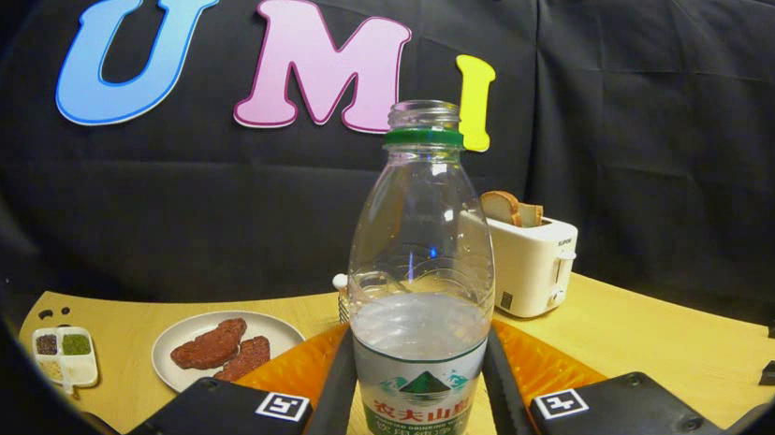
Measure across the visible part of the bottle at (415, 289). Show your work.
Physical span ≈ 5.7 cm
Opposite edges: (346, 283), (492, 296)
Apparent span = sqrt((492 - 346)^2 + (296 - 283)^2) = 147 px
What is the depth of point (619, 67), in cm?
82.6
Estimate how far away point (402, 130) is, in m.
0.110
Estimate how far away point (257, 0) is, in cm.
38.8
